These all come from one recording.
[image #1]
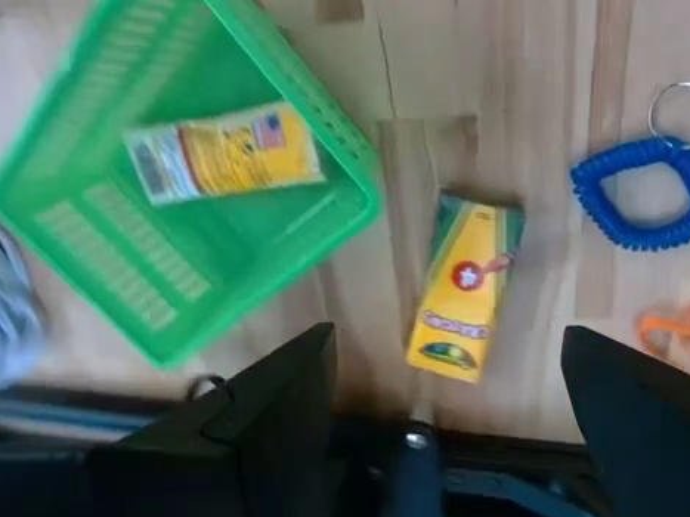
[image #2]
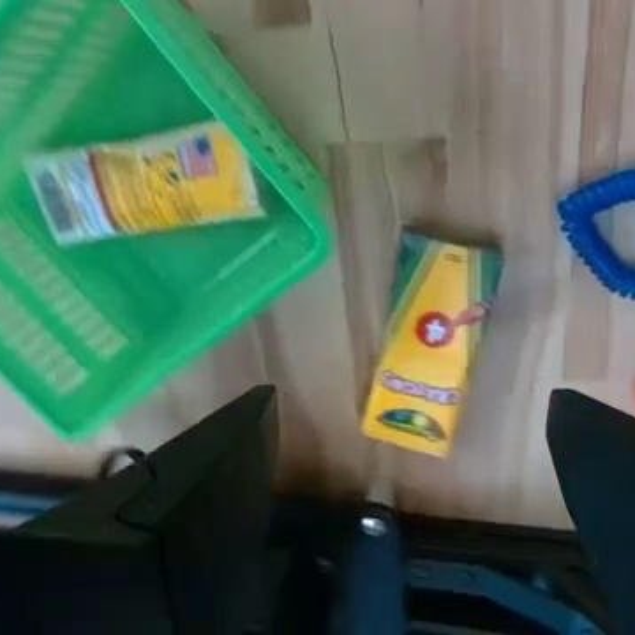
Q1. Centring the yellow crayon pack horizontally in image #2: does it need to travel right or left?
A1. left

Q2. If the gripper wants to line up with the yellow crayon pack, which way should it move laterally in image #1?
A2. right

